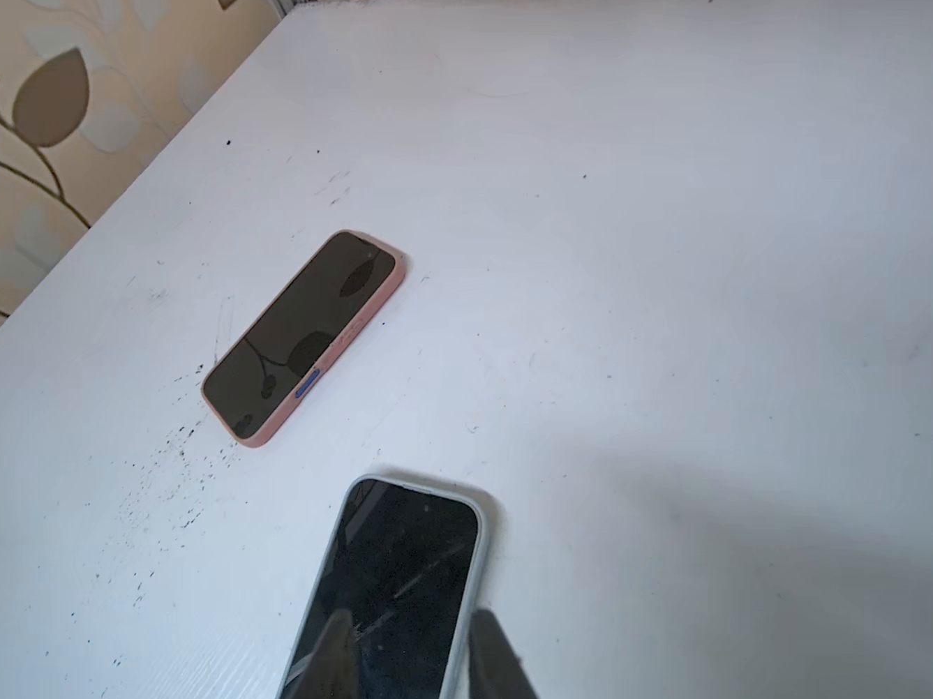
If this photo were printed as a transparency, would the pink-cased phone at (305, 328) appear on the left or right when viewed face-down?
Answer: right
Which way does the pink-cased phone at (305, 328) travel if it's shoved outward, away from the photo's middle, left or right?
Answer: left
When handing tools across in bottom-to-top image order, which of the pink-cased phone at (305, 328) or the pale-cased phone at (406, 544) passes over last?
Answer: the pink-cased phone
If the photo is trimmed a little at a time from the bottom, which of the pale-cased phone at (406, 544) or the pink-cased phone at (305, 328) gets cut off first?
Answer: the pale-cased phone
